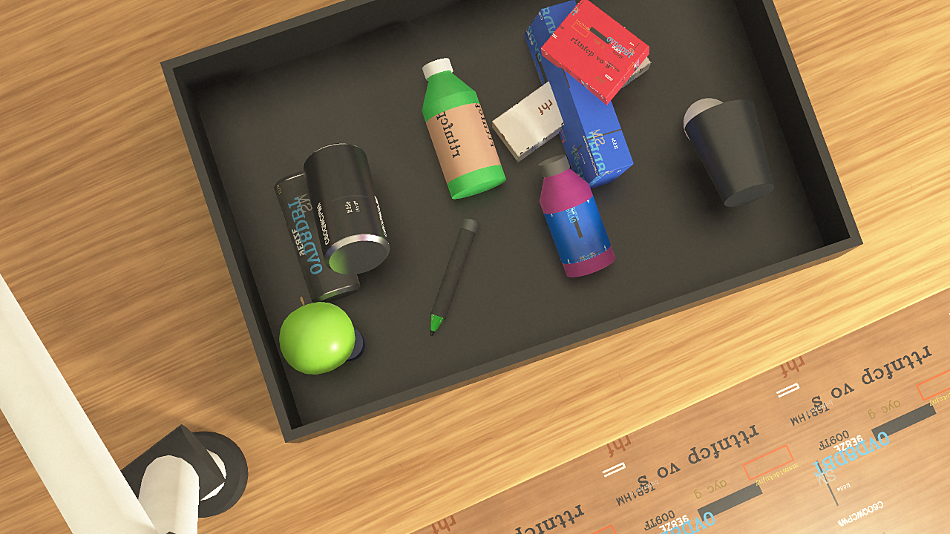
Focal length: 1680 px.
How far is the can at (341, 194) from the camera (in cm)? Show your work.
Real span ≈ 13.3 cm
Opposite edges: (329, 145), (361, 272)
Span in the image = sqrt((361 - 329)^2 + (272 - 145)^2) = 131 px
Distance = focal length * real span / span in the image = 1680 * 13.3 / 131 = 170.6 cm
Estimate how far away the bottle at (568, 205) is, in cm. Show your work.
Real span ≈ 12.4 cm
Opposite edges: (551, 158), (593, 271)
Span in the image = sqrt((593 - 551)^2 + (271 - 158)^2) = 121 px
Distance = focal length * real span / span in the image = 1680 * 12.4 / 121 = 172.2 cm
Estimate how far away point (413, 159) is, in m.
1.788
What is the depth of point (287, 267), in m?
1.776
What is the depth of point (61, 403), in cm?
123.5
